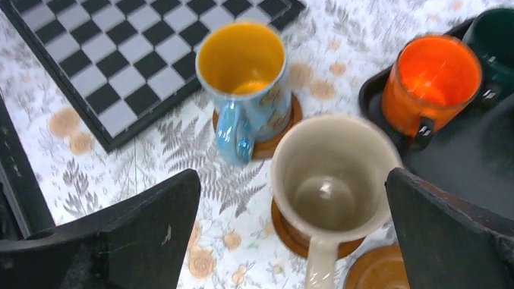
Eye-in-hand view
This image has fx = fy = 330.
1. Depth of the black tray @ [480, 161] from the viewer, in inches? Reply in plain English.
Along the camera's viewing axis, the black tray @ [480, 161] is 15.2 in out.
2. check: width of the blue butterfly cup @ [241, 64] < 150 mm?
yes
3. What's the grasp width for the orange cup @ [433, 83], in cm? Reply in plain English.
The physical width of the orange cup @ [433, 83] comes out to 11.3 cm.
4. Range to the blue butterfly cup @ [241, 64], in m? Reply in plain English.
The estimated depth of the blue butterfly cup @ [241, 64] from the camera is 0.350 m.
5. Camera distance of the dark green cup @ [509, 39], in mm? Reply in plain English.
Along the camera's viewing axis, the dark green cup @ [509, 39] is 385 mm out.
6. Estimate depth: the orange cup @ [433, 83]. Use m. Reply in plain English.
The orange cup @ [433, 83] has a depth from the camera of 0.380 m.
